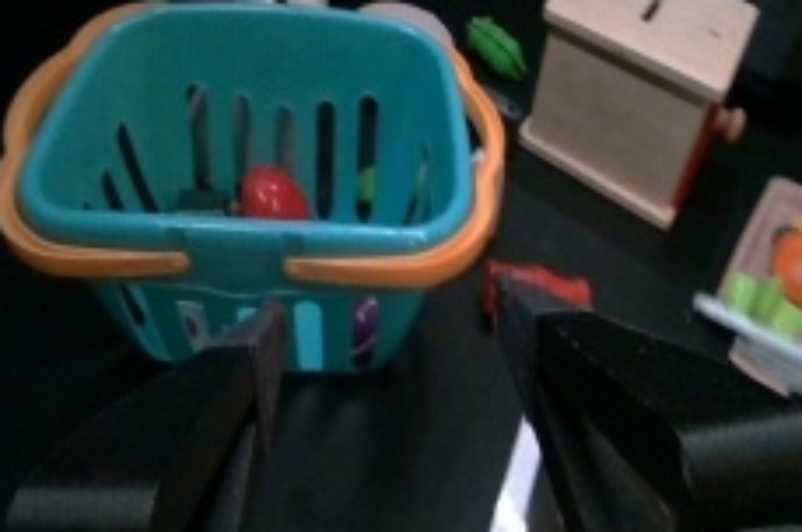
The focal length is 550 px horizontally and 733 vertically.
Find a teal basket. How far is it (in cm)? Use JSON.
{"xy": [152, 117], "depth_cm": 39.1}
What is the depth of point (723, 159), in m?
0.528
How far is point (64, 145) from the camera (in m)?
0.305
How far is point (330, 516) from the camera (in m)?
0.313
